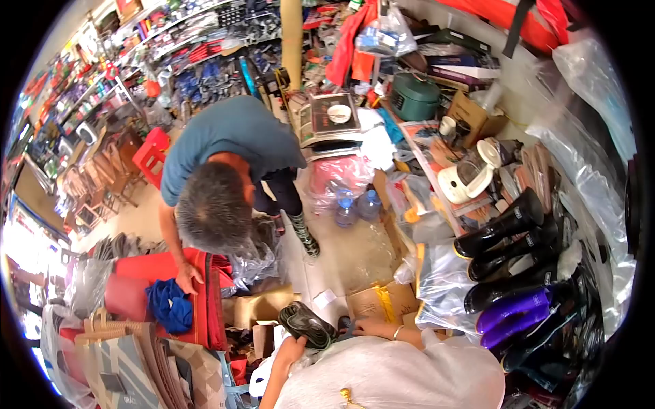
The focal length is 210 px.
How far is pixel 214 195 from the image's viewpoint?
1.203ft

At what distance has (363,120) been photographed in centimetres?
105.8

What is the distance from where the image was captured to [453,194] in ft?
2.44

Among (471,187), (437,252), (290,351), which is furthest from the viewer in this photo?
(437,252)

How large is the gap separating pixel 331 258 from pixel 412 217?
656 millimetres

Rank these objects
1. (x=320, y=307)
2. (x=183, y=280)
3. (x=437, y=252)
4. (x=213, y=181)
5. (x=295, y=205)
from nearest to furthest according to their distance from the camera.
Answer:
(x=213, y=181), (x=183, y=280), (x=437, y=252), (x=295, y=205), (x=320, y=307)

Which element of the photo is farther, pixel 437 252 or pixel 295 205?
pixel 295 205

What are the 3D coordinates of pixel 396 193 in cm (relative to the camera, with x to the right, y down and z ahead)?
(41.2, -7.2, 109.4)

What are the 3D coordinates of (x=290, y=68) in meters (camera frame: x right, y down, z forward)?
(-0.360, -1.633, 2.064)

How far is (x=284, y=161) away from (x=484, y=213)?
33.22 inches

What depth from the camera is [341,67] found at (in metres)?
0.92

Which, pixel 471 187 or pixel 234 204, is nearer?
pixel 234 204

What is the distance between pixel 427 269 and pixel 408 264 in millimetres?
112

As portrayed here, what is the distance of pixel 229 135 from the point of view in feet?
1.57

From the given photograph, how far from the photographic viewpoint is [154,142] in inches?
68.02

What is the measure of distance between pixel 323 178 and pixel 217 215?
3.038 ft

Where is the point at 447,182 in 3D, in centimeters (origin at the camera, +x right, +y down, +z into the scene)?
(52.3, -9.9, 75.5)

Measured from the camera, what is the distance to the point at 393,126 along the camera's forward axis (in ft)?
3.59

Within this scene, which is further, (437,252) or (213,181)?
(437,252)

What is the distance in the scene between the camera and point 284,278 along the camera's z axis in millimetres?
1308

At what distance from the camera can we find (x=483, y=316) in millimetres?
479

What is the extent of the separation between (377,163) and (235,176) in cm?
93.0

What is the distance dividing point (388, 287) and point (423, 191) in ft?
1.67
